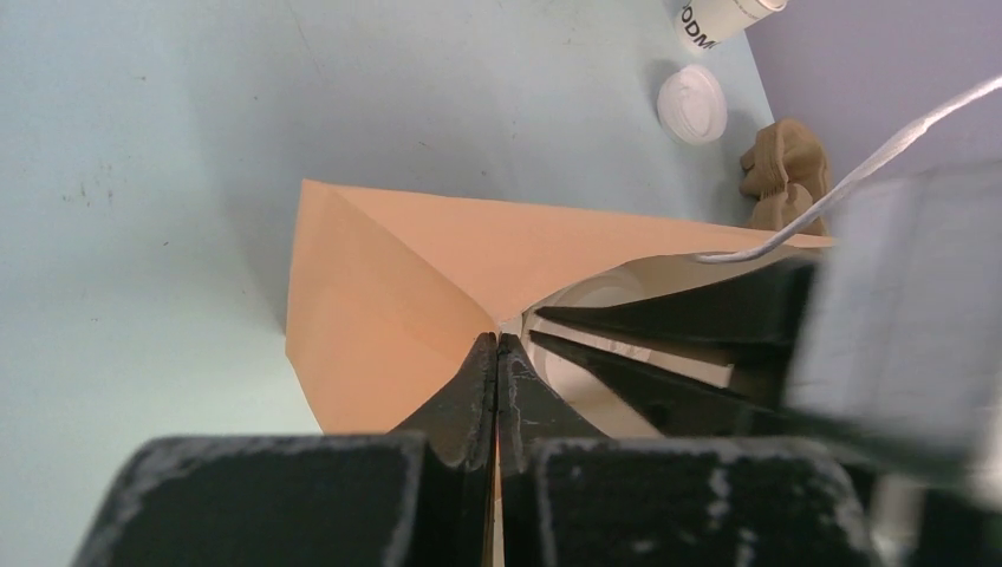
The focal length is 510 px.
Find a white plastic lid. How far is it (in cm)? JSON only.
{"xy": [690, 97], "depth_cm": 60.5}
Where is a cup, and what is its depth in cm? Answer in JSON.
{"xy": [721, 24], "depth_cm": 63.5}
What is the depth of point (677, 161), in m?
0.616
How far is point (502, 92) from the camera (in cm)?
50.0
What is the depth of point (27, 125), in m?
0.309
